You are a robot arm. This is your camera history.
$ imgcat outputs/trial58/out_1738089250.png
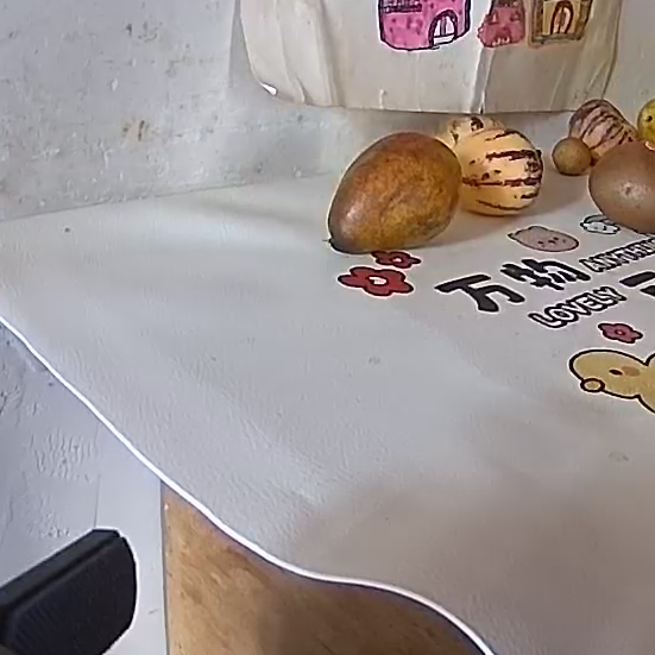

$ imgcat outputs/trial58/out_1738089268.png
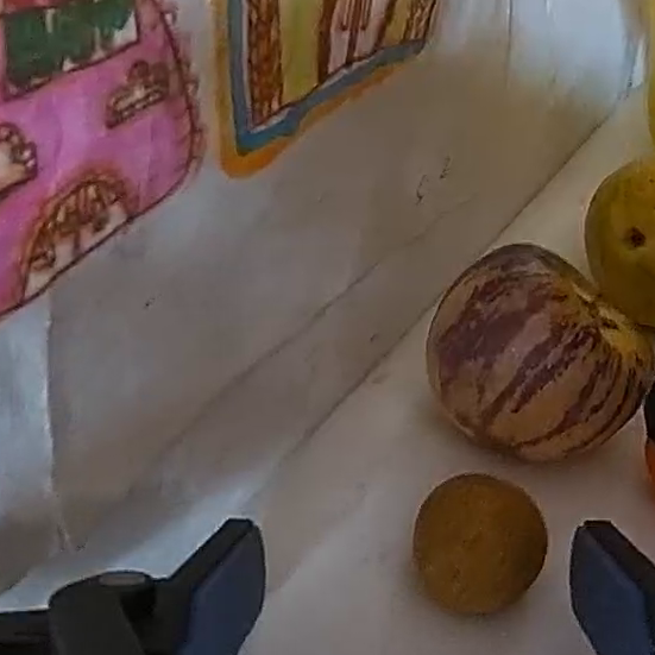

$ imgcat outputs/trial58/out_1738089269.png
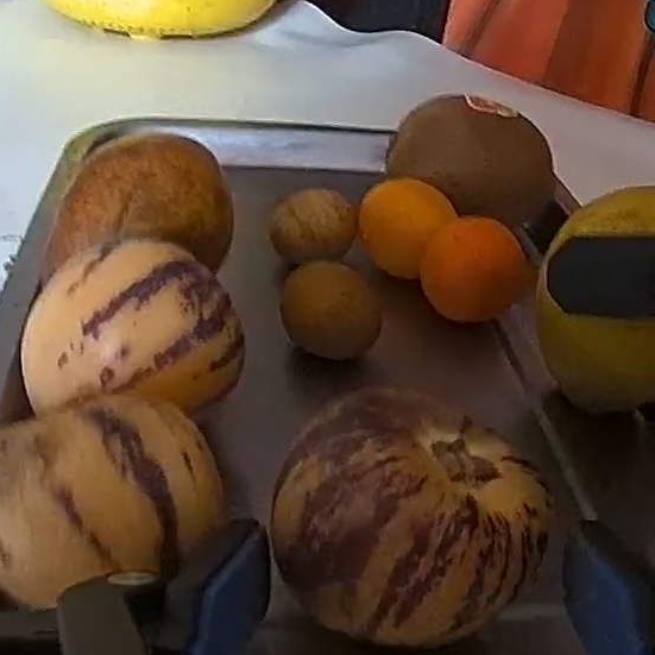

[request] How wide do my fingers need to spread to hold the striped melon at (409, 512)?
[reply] 4.4 centimetres
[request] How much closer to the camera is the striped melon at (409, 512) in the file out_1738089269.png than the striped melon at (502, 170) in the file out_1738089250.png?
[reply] 33.3 centimetres
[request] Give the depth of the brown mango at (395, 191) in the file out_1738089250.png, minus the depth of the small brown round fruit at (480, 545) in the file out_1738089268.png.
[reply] 22.7 centimetres
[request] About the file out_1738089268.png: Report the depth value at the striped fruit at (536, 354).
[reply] 18.5 centimetres
